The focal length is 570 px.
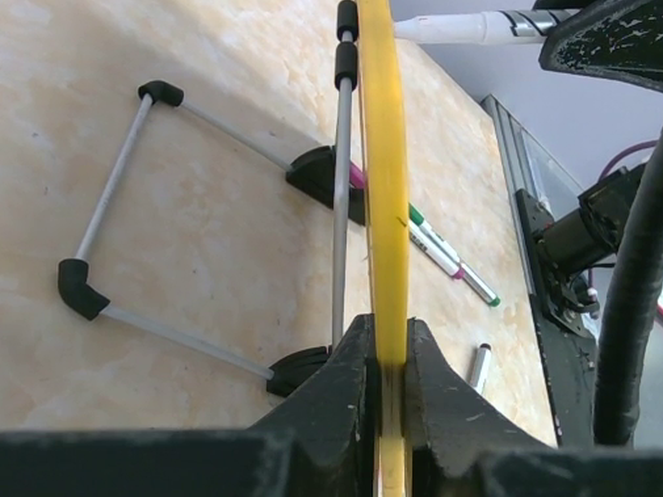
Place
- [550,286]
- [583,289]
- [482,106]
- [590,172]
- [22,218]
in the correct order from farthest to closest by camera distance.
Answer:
[590,172] > [482,106] > [583,289] > [550,286] > [22,218]

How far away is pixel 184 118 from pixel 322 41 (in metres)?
0.236

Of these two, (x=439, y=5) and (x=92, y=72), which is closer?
(x=92, y=72)

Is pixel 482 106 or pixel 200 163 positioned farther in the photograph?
pixel 482 106

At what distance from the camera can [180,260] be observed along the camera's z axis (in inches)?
11.00

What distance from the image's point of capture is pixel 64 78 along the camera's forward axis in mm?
294

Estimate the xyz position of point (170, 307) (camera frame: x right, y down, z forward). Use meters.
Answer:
(-0.071, 0.027, 0.261)

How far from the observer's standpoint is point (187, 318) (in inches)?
10.43

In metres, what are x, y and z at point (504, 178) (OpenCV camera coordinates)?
(0.213, -0.085, 0.679)

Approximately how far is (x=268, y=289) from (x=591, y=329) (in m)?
0.441

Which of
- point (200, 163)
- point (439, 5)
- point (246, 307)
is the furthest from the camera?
point (439, 5)

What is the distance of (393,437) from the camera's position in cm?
11.0

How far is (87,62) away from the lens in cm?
31.0

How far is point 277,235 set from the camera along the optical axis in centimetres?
33.7

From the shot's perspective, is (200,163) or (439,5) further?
(439,5)

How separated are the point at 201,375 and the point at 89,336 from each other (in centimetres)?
4.9

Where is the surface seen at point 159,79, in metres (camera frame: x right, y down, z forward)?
(-0.099, -0.098, 0.342)

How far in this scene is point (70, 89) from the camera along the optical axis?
292 mm

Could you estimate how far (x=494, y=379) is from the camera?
417 millimetres

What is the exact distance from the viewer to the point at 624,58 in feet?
0.574

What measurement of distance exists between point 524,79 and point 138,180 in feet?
2.228

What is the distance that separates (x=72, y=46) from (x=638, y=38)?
10.67 inches

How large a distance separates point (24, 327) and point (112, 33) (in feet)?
0.631
